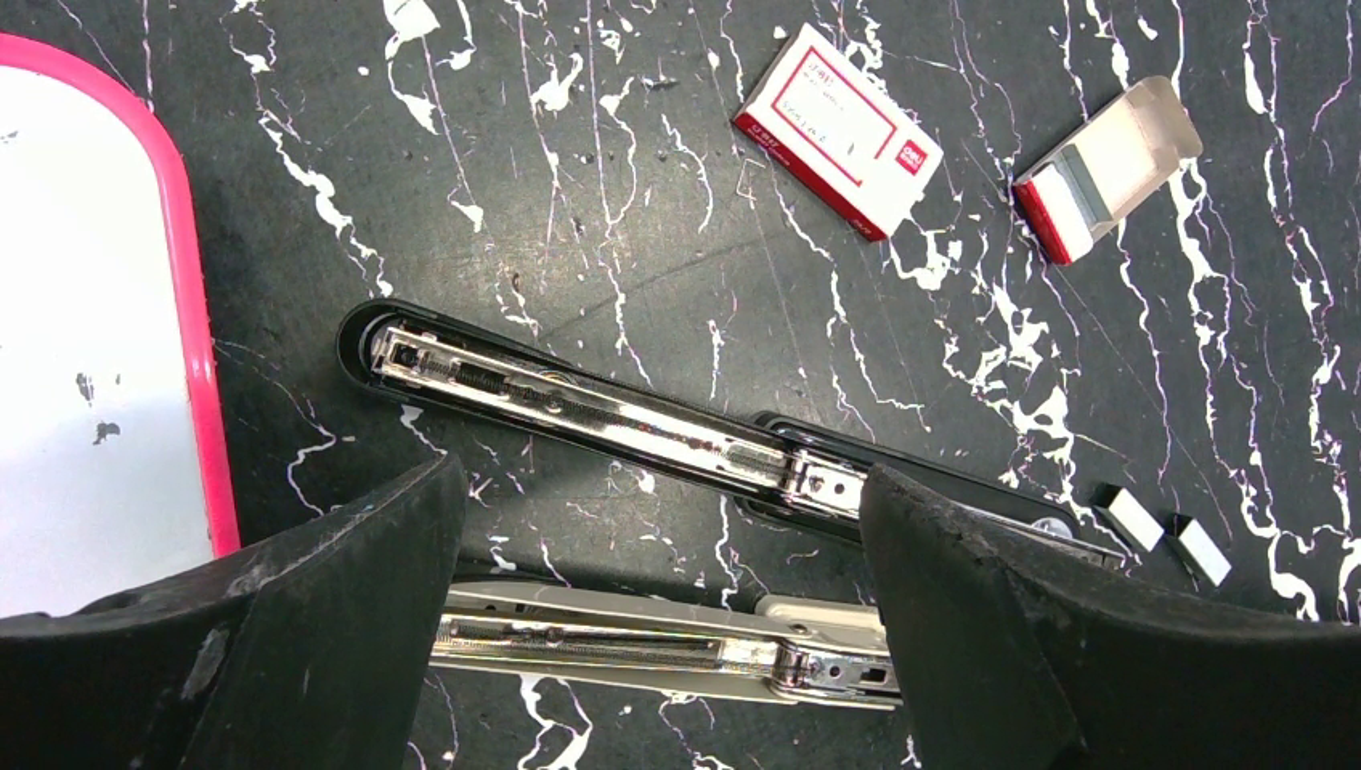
The physical length of the box at (824, 121) comes to roughly 0.070m.
A gripper closing on the box at (824, 121) needs an opening of about 0.041m.
Measured point to point, the pink-rimmed whiteboard at (116, 480) and the box at (824, 121) are 0.222m apart.
The depth of the box at (824, 121) is 0.235m.
